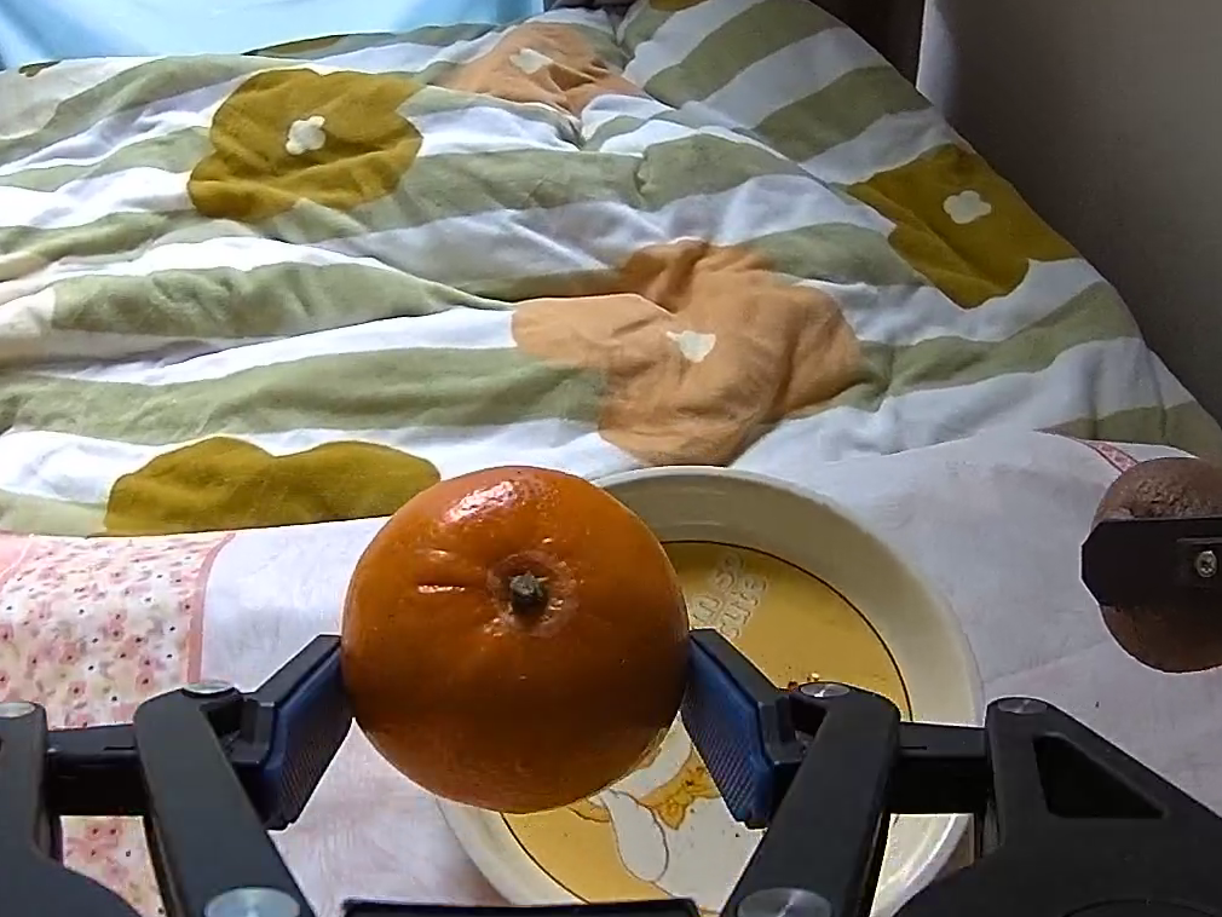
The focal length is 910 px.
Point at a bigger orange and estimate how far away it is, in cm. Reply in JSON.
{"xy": [516, 615], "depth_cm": 12.3}
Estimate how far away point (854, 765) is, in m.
0.085
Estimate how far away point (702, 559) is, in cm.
35.9
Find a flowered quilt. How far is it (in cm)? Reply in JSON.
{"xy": [300, 282], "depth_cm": 77.0}
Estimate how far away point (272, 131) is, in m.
0.899
